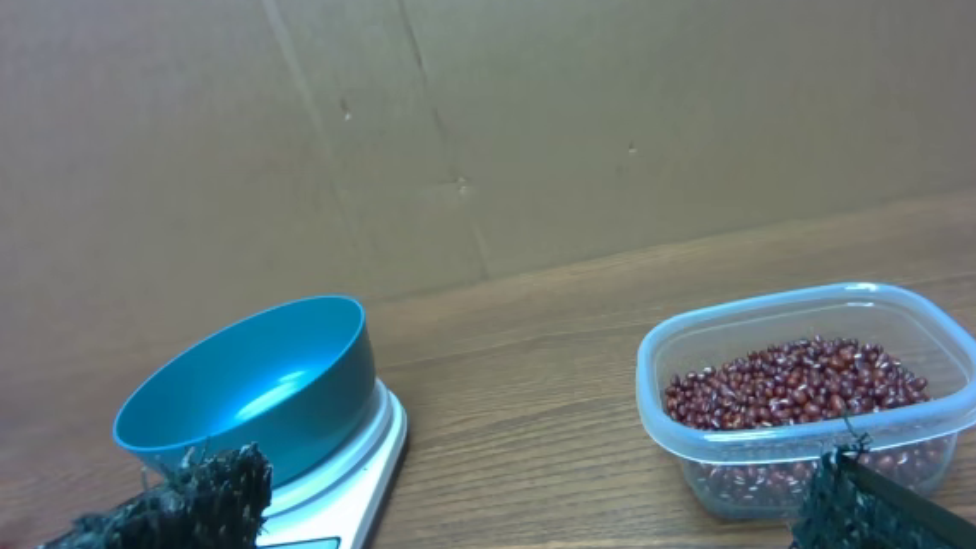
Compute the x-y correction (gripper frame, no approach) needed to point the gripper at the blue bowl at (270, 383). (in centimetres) 22.2 centimetres left; 19.4 centimetres down.
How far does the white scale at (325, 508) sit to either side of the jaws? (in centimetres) 13.8 centimetres left.
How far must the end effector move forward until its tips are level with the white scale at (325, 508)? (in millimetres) 183 millimetres.
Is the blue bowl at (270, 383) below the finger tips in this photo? No.
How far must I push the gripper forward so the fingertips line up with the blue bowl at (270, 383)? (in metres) 0.297 metres.
